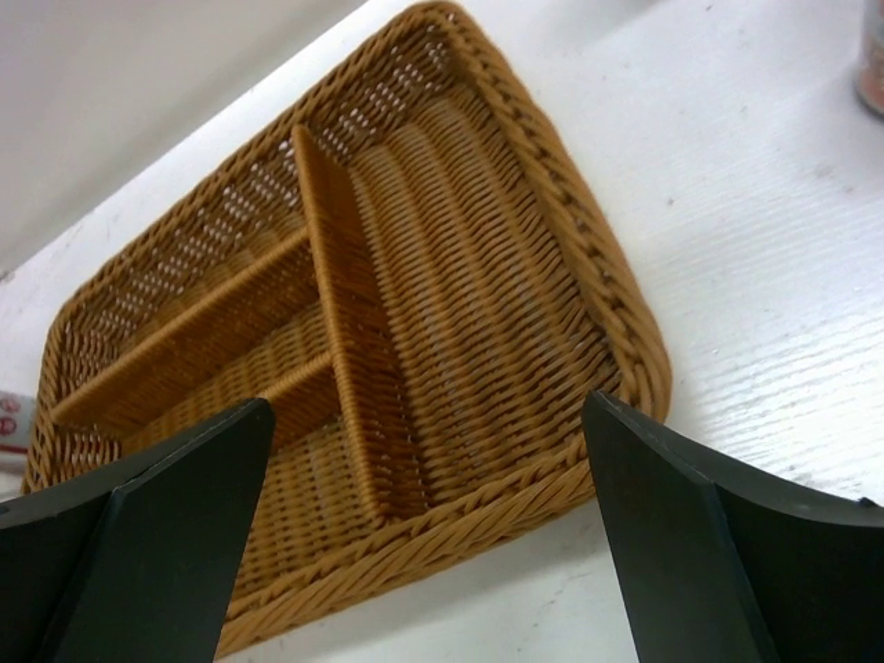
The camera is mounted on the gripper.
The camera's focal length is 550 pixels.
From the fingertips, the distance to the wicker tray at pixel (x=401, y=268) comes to 0.184 meters.
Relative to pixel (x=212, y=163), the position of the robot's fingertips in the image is lower.
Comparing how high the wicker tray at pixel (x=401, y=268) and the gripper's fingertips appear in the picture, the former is higher.
